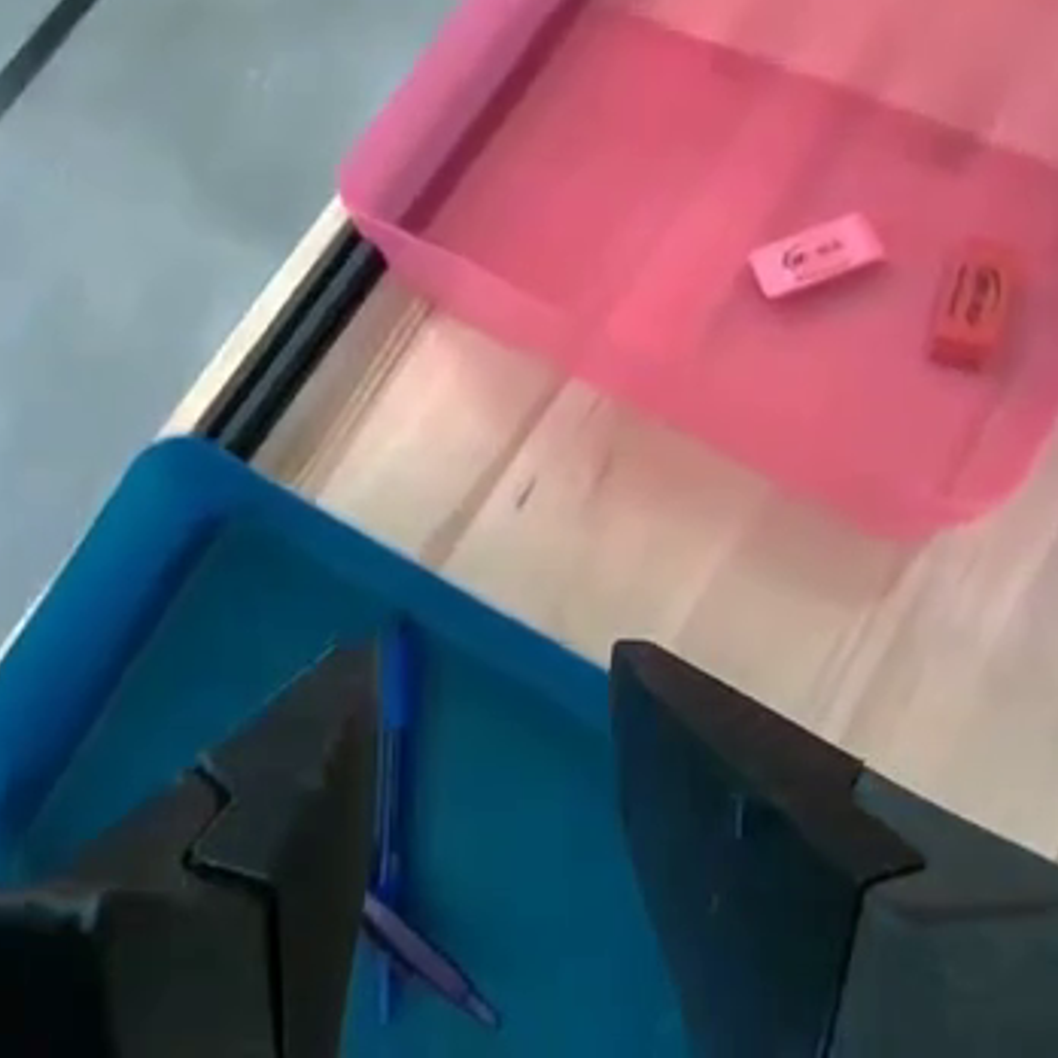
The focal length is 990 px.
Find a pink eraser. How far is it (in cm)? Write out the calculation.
Pixel: (828, 250)
Opposite edges: (758, 277), (872, 234)
Size in the image = √((872 − 758)² + (277 − 234)²) = 122 px
Physical size ≈ 4.7 cm
Distance = focal length × physical size ÷ size in the image = 990 × 4.7 ÷ 122 = 38.1 cm
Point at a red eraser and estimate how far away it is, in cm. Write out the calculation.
Pixel: (983, 278)
Opposite edges: (937, 296), (1008, 314)
Size in the image = √((1008 − 937)² + (314 − 296)²) = 73 px
Physical size ≈ 2.6 cm
Distance = focal length × physical size ÷ size in the image = 990 × 2.6 ÷ 73 = 35.3 cm
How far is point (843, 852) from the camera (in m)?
0.062
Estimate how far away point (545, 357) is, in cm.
39.6
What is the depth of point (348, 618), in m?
0.383
